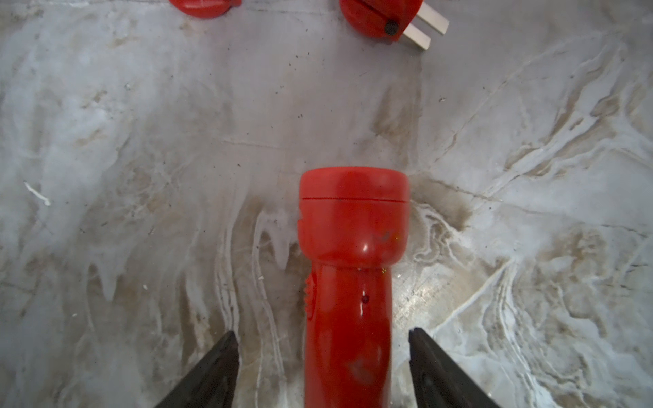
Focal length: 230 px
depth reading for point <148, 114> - 125 mm
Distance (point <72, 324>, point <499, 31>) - 272 mm
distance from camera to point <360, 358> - 82 mm
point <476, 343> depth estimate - 117 mm
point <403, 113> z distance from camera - 123 mm
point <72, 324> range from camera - 121 mm
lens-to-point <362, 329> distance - 82 mm
